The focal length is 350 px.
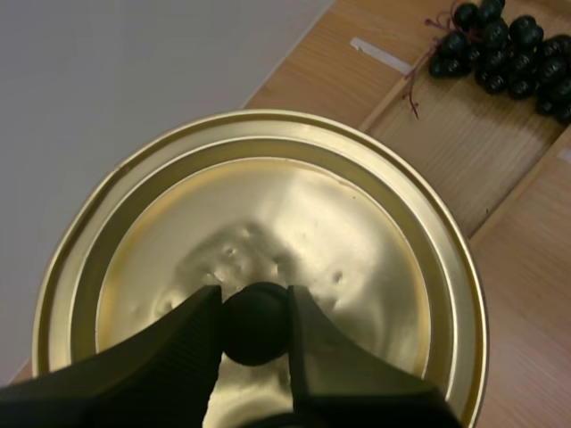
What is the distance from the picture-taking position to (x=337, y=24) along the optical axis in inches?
16.78

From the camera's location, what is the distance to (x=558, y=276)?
11.83 inches

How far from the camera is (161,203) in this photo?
0.482ft

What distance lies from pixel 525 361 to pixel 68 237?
0.35 metres

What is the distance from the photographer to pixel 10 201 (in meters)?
0.29

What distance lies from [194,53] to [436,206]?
291 millimetres

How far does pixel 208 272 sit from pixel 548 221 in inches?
12.51

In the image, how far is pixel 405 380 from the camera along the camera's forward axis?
59 millimetres

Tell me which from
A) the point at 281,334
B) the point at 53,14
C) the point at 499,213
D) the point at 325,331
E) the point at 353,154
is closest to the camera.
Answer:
the point at 325,331

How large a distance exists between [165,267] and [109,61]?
21.7 cm

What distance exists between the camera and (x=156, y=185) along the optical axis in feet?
0.47

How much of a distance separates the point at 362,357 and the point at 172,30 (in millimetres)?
319

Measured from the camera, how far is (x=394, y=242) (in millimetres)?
142

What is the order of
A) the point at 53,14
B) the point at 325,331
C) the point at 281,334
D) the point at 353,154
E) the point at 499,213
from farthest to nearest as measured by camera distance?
the point at 499,213 → the point at 53,14 → the point at 353,154 → the point at 281,334 → the point at 325,331

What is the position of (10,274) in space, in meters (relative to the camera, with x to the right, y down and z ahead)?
(-0.274, 0.061, 0.334)

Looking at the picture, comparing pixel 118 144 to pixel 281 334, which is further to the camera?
pixel 118 144

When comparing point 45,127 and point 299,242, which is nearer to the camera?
point 299,242

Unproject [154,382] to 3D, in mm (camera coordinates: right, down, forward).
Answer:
(-28, 35, 70)

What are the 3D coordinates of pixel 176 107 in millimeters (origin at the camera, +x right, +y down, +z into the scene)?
(-119, -108, 357)

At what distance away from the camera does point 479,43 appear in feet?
1.04

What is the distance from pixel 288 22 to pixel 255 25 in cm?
5.5

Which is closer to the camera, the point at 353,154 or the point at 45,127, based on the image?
the point at 353,154

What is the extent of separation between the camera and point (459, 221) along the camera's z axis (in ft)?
1.07
